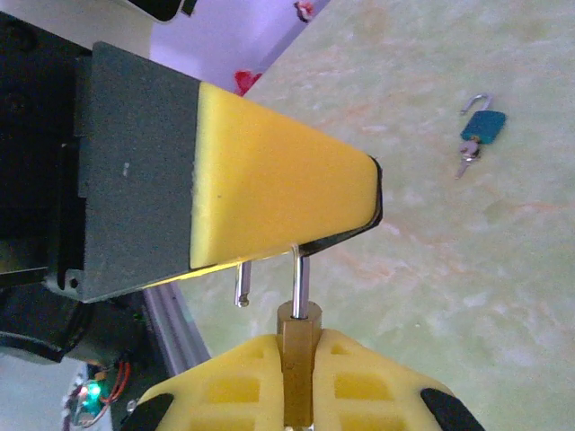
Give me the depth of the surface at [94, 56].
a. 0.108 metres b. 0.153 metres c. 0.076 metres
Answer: c
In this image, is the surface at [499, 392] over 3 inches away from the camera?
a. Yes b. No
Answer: a
